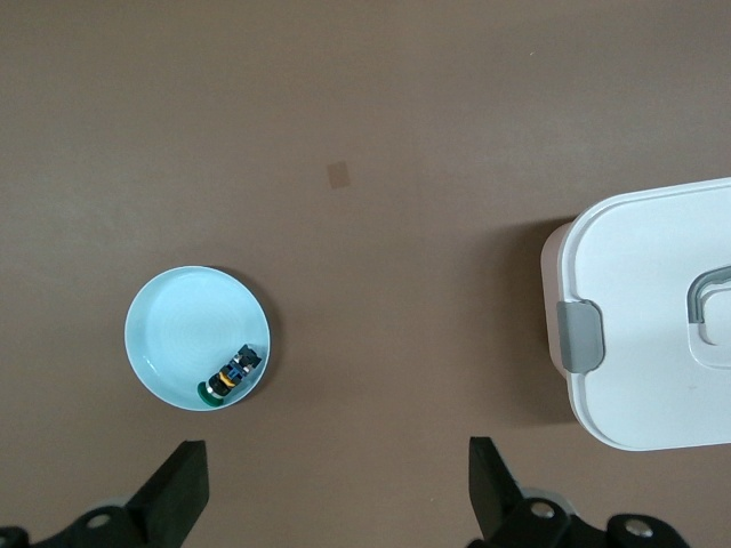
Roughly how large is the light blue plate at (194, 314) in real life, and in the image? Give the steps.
Actual size ≈ 18.2 cm
Edges: (197, 266), (197, 410)
Size in pixels = 410 - 266 = 144 px
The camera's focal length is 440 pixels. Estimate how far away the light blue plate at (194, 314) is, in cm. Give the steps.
Distance from the camera = focal length · actual size / size in pixels = 440 · 18.2 / 144 = 55.6 cm
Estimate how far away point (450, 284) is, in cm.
54.4
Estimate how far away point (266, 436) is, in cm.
57.6
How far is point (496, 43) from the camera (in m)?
0.51
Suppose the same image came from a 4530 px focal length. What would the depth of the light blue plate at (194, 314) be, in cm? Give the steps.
Distance from the camera = focal length · actual size / size in pixels = 4530 · 18.2 / 144 = 572.5 cm
